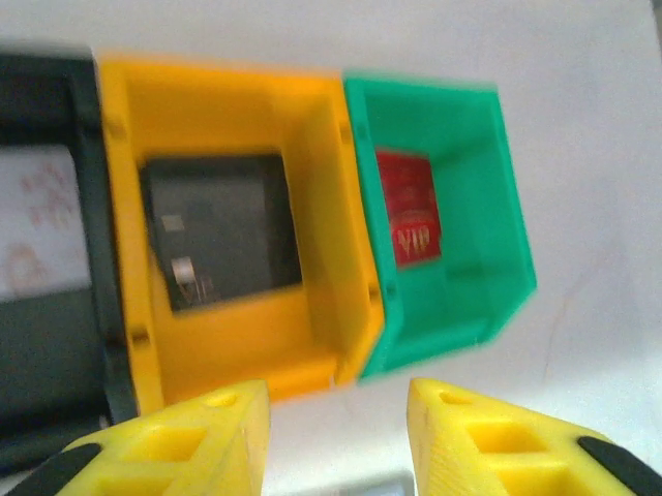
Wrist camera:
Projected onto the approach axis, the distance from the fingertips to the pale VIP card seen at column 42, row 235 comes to 12.3 centimetres.
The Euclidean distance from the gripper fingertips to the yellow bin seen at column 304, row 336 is 18.1 centimetres.
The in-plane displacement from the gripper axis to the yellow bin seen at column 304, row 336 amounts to 2.1 centimetres to the left and 9.9 centimetres down.
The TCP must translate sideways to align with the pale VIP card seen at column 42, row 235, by 15.4 centimetres to the left.
